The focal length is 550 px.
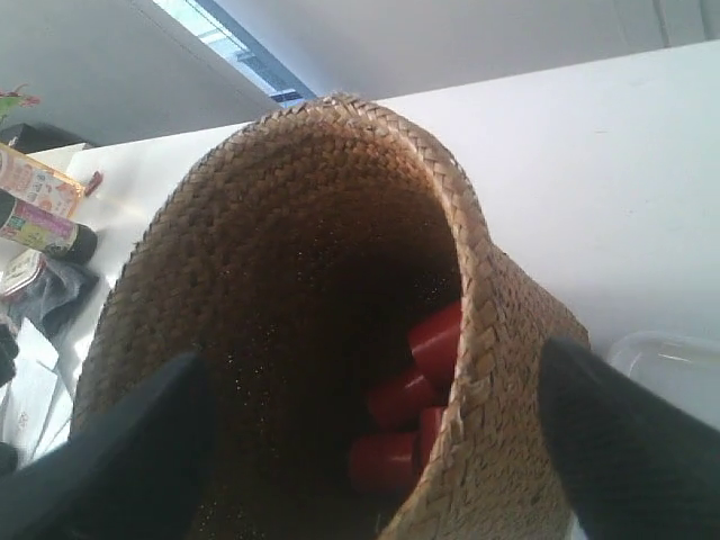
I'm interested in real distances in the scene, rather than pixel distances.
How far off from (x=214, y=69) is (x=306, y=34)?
0.744 ft

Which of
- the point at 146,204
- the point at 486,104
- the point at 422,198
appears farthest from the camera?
the point at 146,204

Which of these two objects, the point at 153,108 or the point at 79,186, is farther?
the point at 153,108

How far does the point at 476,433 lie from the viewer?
175 mm

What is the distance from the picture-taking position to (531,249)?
45.8cm

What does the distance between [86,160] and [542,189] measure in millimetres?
876

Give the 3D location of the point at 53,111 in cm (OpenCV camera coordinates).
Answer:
(-79.0, -34.8, 144.8)

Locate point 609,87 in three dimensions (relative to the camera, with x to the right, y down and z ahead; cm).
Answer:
(21.6, -13.8, 48.4)

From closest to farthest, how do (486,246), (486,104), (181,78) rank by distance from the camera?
(486,246) < (486,104) < (181,78)

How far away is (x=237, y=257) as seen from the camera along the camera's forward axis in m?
0.38

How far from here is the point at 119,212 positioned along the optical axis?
88.0cm

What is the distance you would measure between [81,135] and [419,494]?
161.7 centimetres

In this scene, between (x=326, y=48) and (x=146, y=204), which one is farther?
(x=326, y=48)

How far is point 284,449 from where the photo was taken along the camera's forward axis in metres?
0.42

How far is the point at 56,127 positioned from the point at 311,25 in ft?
2.61

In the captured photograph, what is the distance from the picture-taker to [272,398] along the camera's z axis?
0.43 metres

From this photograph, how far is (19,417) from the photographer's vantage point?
77.7 centimetres

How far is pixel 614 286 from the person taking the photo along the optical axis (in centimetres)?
40.9

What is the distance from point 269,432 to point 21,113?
1.43 metres

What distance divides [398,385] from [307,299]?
0.10 m

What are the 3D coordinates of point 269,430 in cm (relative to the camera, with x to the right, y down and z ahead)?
(-6.8, 13.9, 42.0)

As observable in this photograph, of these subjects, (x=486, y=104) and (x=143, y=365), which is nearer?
(x=143, y=365)

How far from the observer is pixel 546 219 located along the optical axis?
0.46 meters
